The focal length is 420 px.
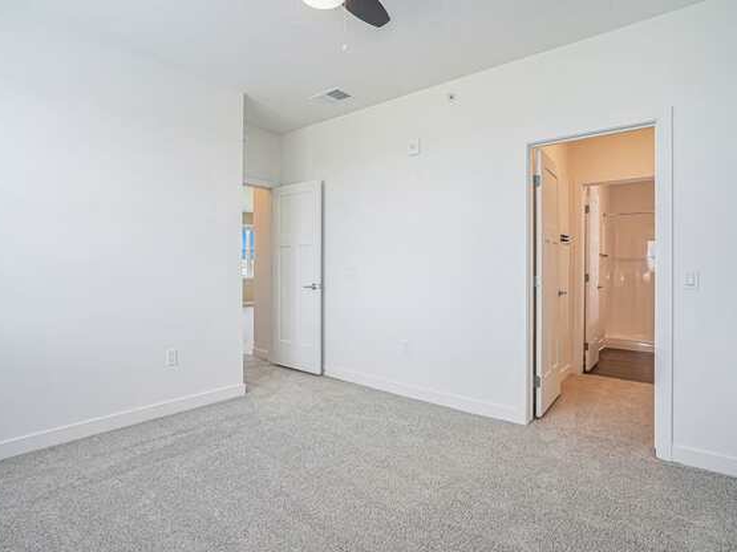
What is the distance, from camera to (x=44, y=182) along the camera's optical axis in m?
2.65

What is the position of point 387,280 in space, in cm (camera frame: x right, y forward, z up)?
(17, 406, -5)

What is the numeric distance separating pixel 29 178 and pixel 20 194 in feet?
0.39

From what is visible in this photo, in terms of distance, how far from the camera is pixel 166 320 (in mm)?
3312

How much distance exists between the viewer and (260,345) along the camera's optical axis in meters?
5.39

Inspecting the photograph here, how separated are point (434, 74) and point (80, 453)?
3.75 m

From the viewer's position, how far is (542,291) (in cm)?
337

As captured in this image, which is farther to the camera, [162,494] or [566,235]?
[566,235]

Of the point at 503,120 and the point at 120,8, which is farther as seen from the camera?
the point at 503,120

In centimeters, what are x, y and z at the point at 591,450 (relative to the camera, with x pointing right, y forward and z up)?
(144, 278, -113)

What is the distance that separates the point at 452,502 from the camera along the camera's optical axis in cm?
215

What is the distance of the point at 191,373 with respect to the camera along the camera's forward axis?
11.4 feet

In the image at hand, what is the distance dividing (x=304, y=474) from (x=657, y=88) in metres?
3.17

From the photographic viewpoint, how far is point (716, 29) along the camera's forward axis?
2.52m

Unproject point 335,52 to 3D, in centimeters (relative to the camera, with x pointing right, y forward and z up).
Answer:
(-25, 309, 165)

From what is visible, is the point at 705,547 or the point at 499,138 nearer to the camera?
the point at 705,547

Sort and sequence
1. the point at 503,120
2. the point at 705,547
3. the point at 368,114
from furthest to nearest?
the point at 368,114, the point at 503,120, the point at 705,547

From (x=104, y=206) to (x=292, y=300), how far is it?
7.41ft

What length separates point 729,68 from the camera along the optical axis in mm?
2480

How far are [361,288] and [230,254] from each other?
1.33 m

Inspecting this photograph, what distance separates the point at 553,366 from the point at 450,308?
41.0 inches

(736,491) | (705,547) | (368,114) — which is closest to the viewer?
(705,547)

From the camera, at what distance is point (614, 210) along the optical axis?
22.0 ft
